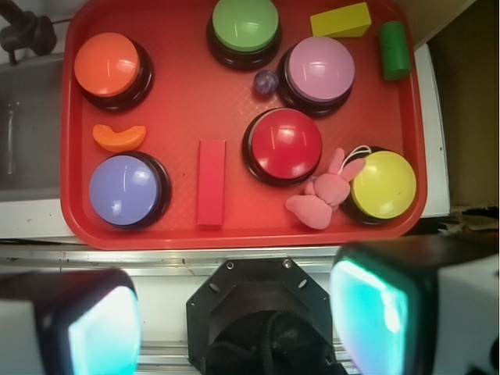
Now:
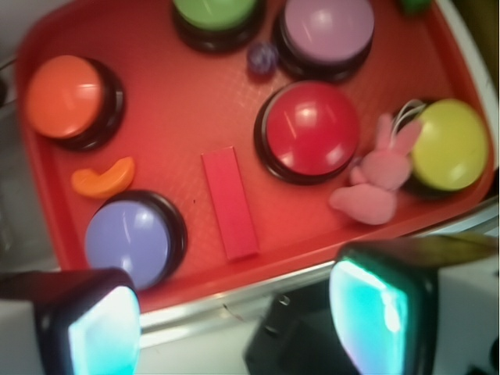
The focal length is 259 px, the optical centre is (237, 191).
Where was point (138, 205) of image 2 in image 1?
[140, 164]
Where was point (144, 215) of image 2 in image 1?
[142, 174]
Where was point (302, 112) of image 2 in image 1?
[284, 131]
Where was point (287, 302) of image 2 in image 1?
[231, 267]
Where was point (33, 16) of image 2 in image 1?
out of view
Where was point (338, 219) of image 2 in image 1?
[289, 218]
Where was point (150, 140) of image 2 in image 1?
[163, 118]
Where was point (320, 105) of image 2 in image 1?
[298, 129]
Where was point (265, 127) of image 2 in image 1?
[252, 134]
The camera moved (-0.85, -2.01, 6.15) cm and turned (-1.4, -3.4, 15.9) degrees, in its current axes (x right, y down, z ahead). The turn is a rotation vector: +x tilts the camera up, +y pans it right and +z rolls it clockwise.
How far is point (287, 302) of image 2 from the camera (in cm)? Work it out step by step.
Same point in image 1: (231, 267)
Lens distortion: small
Without the rotation = (231, 267) rotated by (1.4, 3.4, -15.9) degrees = (266, 257)
Shift in y = 257 - 302 = -45 px
Pixels from centre = 257 - 191 = 66 px
Depth = (focal length * move down - pixels from centre * move ahead) / shift = (259 * (-2.01) - 66 * 6.15) / (-45) = (-520.59 - 405.9) / (-45) = -926.49 / (-45) = 20.6 cm
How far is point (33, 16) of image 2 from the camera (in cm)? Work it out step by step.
Same point in image 1: out of view, so can't triangulate
Estimated depth: about 23.8 cm
